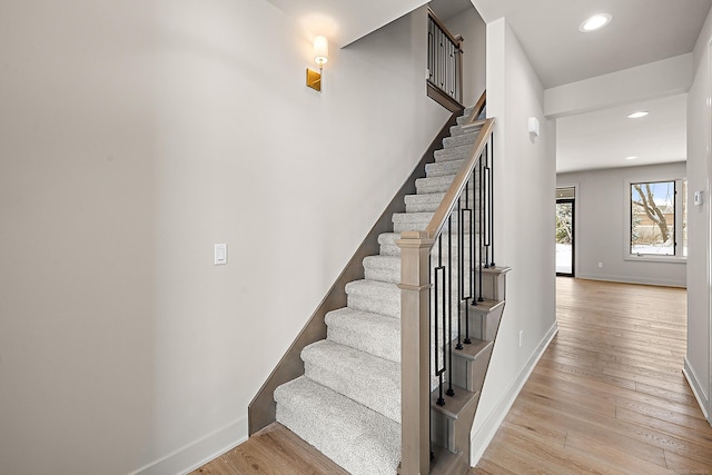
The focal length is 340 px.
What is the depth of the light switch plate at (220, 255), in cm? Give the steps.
Endpoints: (220, 243), (220, 264)
Real size ≈ 11.7 cm
Apparent size = 264 − 243 = 21 px
Distance = focal length × real size / apparent size = 340 × 11.7 / 21 = 189.4 cm
